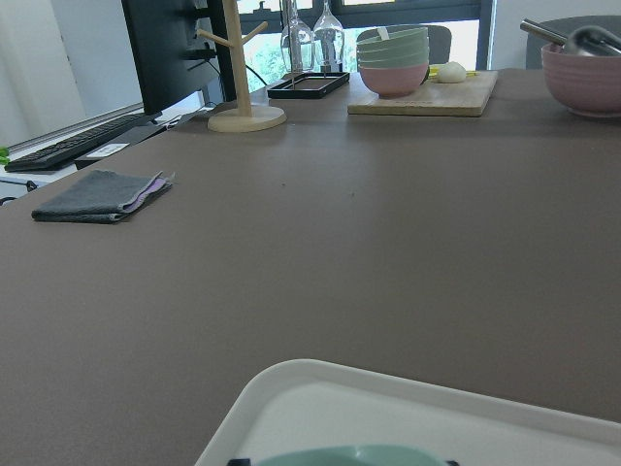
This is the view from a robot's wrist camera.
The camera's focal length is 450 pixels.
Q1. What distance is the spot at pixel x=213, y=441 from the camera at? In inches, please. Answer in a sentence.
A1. Along the camera's viewing axis, the spot at pixel x=213, y=441 is 8.8 in out.

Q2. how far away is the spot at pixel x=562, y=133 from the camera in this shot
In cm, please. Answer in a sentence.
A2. The spot at pixel x=562, y=133 has a depth from the camera of 64.3 cm.

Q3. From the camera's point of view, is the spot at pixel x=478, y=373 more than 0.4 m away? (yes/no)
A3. No.

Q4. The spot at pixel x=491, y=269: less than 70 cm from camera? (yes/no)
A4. Yes.

